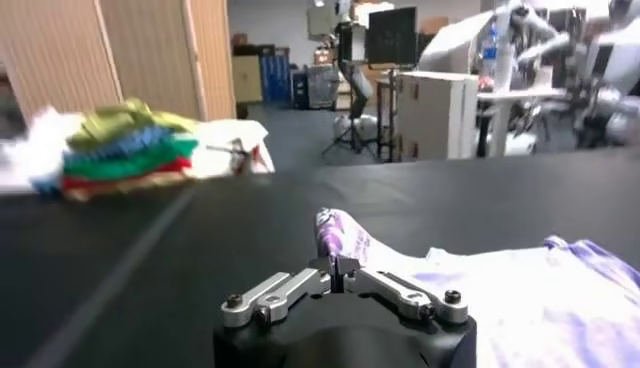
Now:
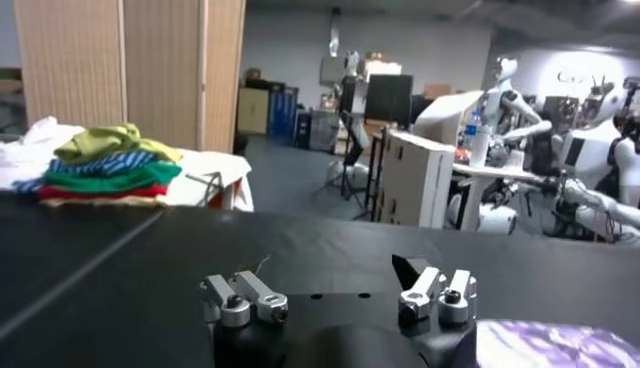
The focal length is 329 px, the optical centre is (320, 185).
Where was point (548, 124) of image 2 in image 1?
[565, 37]
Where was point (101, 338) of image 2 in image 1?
[178, 325]
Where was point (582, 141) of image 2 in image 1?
[610, 46]
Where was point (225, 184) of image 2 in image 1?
[247, 150]
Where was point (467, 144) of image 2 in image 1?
[488, 70]
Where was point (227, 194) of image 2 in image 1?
[247, 162]
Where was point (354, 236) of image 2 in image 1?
[407, 178]
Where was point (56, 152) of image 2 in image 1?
[67, 142]
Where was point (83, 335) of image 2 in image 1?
[158, 324]
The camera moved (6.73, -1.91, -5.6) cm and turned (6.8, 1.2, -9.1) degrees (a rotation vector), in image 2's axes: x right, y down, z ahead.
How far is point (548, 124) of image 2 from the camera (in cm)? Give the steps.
In image 1: (565, 37)
Lens distortion: small
Without the rotation = (565, 37) rotated by (-6.8, -1.2, 9.1) degrees = (562, 121)
Shift in x = 562 - 548 = 14 px
Pixels from centre = 562 - 320 = 242 px
Depth = (focal length * move right - pixels from centre * move ahead) / shift = (329 * 6.73 - 242 * (-5.6)) / 14 = (2214.17 - (-1355.2)) / 14 = 3569.37 / 14 = 255.0 cm
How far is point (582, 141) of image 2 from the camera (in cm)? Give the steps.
In image 1: (610, 46)
Lens distortion: small
Without the rotation = (610, 46) rotated by (-6.8, -1.2, 9.1) degrees = (603, 136)
Shift in x = 603 - 582 = 21 px
Pixels from centre = 603 - 320 = 283 px
Depth = (focal length * move right - pixels from centre * move ahead) / shift = (329 * 6.73 - 283 * (-5.6)) / 21 = (2214.17 - (-1584.8)) / 21 = 3798.97 / 21 = 180.9 cm
